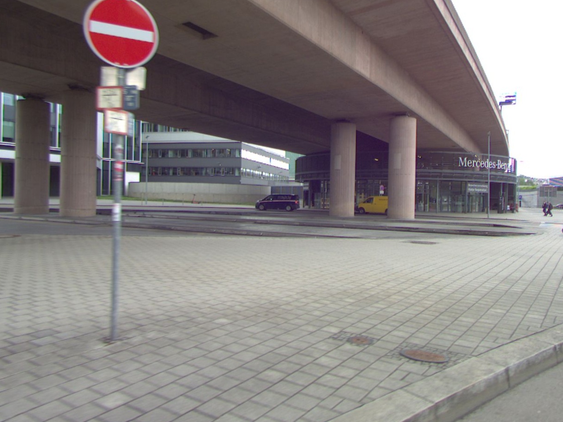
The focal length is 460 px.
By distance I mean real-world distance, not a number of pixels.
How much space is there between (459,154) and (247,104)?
37.9 meters

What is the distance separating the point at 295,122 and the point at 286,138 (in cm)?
226

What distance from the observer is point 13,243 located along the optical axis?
9.64 meters

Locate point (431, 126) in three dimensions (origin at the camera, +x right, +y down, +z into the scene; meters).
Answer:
(13.65, -7.35, 41.47)

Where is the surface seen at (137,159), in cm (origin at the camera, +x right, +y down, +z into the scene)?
(-2443, -844, 7895)

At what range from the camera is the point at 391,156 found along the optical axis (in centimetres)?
3398

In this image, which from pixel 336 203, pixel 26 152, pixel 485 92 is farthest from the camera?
pixel 485 92

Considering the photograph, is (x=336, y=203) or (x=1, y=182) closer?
(x=336, y=203)

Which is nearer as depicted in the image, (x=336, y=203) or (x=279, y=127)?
(x=336, y=203)

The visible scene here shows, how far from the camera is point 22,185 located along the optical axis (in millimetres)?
29547

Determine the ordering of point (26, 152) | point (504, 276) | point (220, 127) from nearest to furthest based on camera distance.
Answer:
1. point (504, 276)
2. point (26, 152)
3. point (220, 127)

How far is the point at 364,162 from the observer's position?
186ft

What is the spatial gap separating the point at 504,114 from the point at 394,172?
28.4m

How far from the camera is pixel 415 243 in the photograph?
1267 cm

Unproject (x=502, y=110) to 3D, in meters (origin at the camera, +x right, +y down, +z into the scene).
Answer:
(25.25, -11.00, 51.79)

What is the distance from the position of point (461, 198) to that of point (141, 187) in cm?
4507

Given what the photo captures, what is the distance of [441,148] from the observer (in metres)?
57.9

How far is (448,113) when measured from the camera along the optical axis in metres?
44.9

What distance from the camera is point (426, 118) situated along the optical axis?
37.0 metres

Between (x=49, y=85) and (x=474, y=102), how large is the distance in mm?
35477

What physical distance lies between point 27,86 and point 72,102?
13.0ft

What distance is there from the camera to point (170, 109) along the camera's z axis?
35221 mm

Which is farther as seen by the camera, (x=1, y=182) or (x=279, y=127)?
(x=1, y=182)
